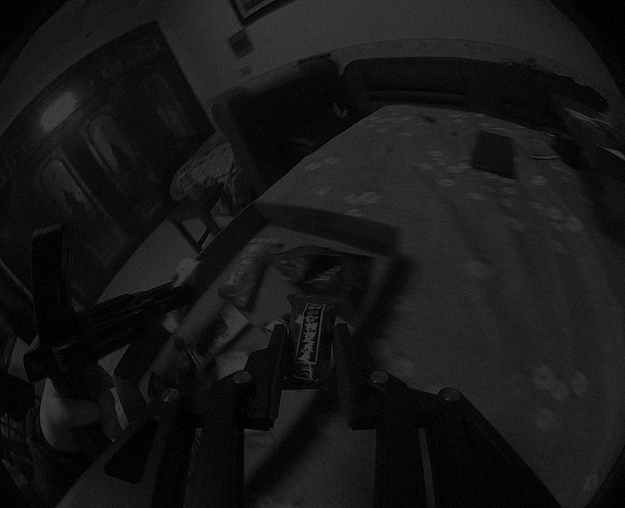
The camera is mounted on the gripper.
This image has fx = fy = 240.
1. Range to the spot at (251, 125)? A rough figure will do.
111 centimetres
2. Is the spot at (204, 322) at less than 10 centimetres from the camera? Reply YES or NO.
NO
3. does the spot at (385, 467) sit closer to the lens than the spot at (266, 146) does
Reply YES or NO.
YES
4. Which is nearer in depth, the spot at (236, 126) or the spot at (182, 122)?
the spot at (236, 126)
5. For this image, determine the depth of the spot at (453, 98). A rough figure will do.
87 centimetres
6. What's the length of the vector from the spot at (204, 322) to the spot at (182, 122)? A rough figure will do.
328 centimetres
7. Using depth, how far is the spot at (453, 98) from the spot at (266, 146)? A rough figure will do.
112 centimetres
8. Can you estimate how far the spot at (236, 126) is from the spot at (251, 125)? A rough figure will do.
9 centimetres
